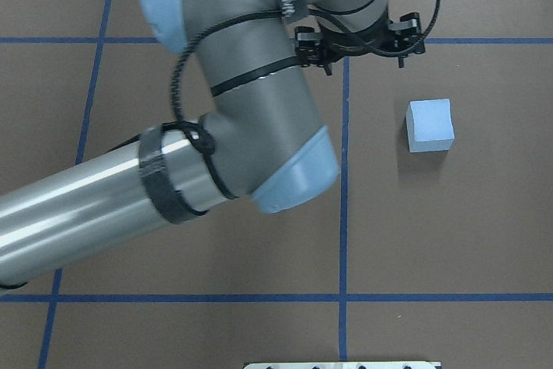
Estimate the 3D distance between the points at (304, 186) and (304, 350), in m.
0.417
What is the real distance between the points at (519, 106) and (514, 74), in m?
0.058
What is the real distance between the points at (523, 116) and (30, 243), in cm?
68.0
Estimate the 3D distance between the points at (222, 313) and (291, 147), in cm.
44.0
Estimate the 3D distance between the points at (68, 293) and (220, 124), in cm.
51.1
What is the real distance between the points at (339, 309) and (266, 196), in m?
0.394
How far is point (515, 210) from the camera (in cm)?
79.9
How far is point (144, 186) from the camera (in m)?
0.416
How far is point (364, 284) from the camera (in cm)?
76.3
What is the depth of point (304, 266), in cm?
77.2
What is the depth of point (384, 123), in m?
0.853
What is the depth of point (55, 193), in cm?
42.4
